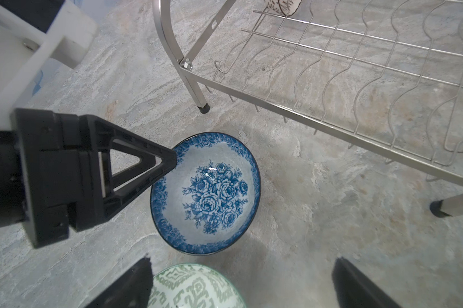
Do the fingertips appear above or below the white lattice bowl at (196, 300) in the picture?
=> Above
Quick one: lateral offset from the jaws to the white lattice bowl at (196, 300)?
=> Left by 4.4 cm
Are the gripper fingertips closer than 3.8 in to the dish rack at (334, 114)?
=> No
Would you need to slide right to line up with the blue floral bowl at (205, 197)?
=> No
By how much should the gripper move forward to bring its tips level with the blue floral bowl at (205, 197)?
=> 11.8 cm
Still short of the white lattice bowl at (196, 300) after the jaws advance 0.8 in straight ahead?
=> Yes
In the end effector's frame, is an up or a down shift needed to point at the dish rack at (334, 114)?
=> Up
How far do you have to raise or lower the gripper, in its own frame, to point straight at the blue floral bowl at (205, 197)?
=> Down by 4.7 cm
